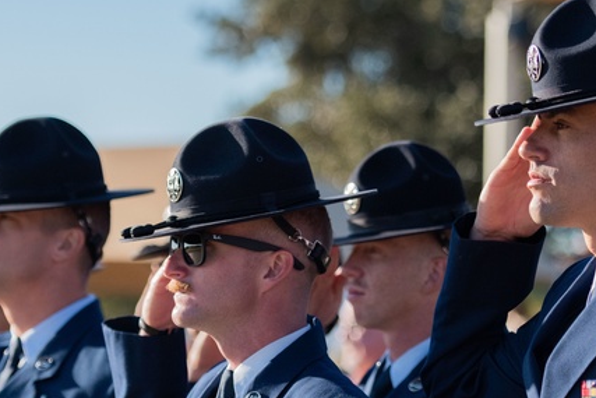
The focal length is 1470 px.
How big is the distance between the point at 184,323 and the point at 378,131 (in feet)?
58.5

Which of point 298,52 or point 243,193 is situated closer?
point 243,193

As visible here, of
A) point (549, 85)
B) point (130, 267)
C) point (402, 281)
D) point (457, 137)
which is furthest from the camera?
point (457, 137)

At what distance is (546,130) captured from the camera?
117 inches

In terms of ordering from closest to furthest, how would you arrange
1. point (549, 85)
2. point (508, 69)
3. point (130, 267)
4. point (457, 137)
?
point (549, 85) → point (130, 267) → point (508, 69) → point (457, 137)

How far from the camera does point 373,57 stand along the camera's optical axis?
74.6 ft

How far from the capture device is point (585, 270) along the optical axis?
3085 mm

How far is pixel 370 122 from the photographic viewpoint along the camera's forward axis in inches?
835

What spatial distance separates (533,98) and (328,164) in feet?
61.6

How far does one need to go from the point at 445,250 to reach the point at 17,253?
1.21 metres

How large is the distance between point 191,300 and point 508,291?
2.33ft

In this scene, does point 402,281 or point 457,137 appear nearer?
point 402,281

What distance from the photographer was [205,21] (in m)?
24.6

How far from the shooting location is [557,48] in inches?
116

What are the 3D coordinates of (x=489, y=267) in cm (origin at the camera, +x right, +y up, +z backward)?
(42, -15, -326)

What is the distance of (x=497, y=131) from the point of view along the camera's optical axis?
31.2 ft

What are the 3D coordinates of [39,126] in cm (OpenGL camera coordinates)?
(-74, 21, -423)

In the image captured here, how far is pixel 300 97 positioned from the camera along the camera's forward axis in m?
23.2

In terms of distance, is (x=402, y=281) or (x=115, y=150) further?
(x=115, y=150)

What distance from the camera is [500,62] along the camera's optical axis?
34.0 ft

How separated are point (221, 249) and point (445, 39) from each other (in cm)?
1862

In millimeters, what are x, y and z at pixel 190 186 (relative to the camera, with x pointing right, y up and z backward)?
(-245, 29, -3365)

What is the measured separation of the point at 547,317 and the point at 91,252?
1.68 metres
